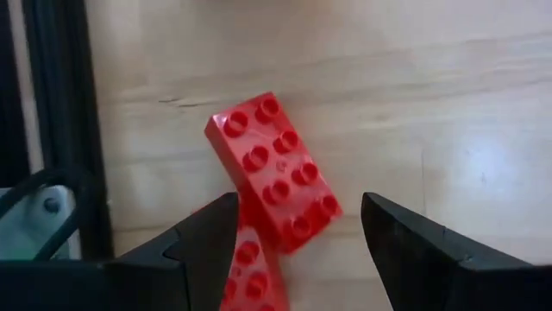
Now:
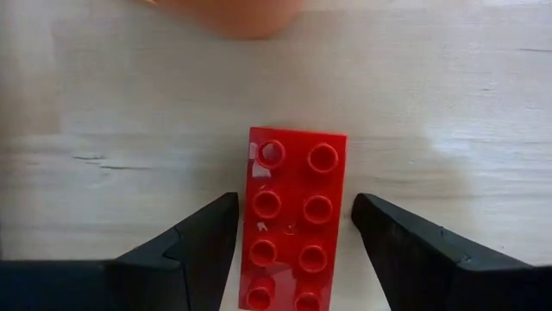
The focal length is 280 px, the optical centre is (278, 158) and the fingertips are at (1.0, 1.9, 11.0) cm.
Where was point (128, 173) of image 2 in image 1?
[199, 108]
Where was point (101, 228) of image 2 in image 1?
[175, 157]
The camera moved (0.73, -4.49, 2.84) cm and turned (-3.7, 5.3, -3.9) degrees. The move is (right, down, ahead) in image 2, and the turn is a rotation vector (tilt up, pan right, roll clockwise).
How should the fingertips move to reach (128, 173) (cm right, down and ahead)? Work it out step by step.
In image 1: (199, 108)
Lens distortion: small
Corrected for the turn = (199, 108) rotated by (3.7, -5.3, 3.9) degrees = (173, 81)
Shift in y = 81 - 173 = -92 px
Pixels from centre = 81 - 158 = -77 px
Depth = (focal length × move down - pixels from centre × move ahead) / shift = (280 × (-4.49) - (-77) × 2.84) / (-92) = (-1257.2 - (-218.68)) / (-92) = -1038.52 / (-92) = 11.3 cm
Right of the camera = (x - centre x) × depth / focal length = (128 - 278) × 11.3 / 280 = -6.1 cm
Down from the camera = (y - centre y) × depth / focal length = (173 - 158) × 11.3 / 280 = 0.6 cm
Offset = (right, down, depth) - fingertips = (-6.1, 0.6, 11.3) - (1.0, 1.9, 11.0) = (-7.1, -1.3, 0.3) cm
Between the fingers? no
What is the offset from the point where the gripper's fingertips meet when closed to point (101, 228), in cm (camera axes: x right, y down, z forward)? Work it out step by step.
In image 1: (175, 157)
Lens distortion: small
Corrected for the turn = (175, 157) rotated by (3.7, -5.3, 3.9) degrees = (145, 130)
Shift in y = 130 - 228 = -98 px
Pixels from centre = 130 - 158 = -28 px
Depth = (focal length × move down - pixels from centre × move ahead) / shift = (280 × (-4.49) - (-28) × 2.84) / (-98) = (-1257.2 - (-79.52)) / (-98) = -1177.68 / (-98) = 12.0 cm
Right of the camera = (x - centre x) × depth / focal length = (101 - 278) × 12.0 / 280 = -7.6 cm
Down from the camera = (y - centre y) × depth / focal length = (228 - 158) × 12.0 / 280 = 3.0 cm
Offset = (right, down, depth) - fingertips = (-7.6, 3.0, 12.0) - (1.0, 1.9, 11.0) = (-8.6, 1.1, 1.0) cm
Between the fingers? no
